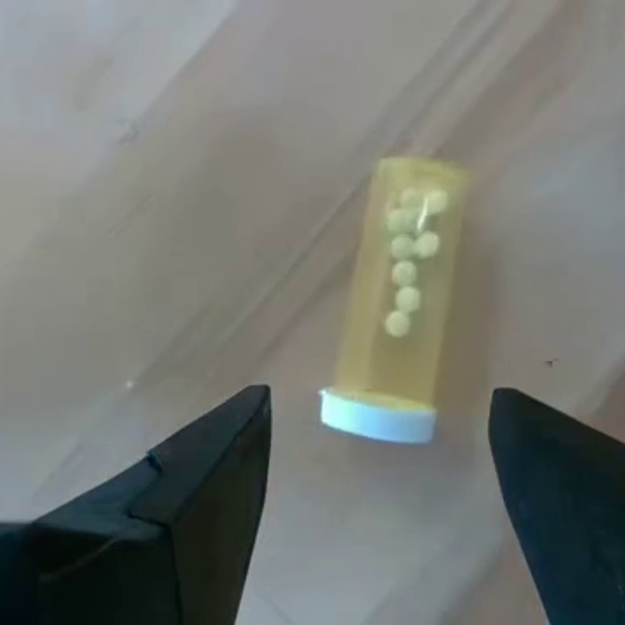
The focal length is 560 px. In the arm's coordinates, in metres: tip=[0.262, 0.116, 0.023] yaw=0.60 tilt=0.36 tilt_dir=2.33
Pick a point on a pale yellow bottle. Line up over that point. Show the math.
Pale yellow bottle: pixel (381, 396)
Spot straight below the gripper: (388, 390)
Error right in the picture ≈ -0.002 m
Error up in the picture ≈ -0.002 m
Picture right, in the arm's axes = (cos(yaw), sin(yaw)) = (cos(0.60), sin(0.60)) = (0.825, 0.565)
Picture up, in the arm's axes = (-sin(yaw), cos(yaw)) = (-0.565, 0.825)
Move = error right × picture right + error up × picture up = -0.002 × (0.825, 0.565) + (-0.002) × (-0.565, 0.825) = (-0.001, -0.003) m
New position = tip + move = (0.262, 0.116) + (-0.001, -0.003) = (0.261, 0.113) m
Distance to move = √((-0.001)² + (-0.003)²) = 0.003 m
Lined up already (within 0.02 m)? 0.003 < 0.02, so yes
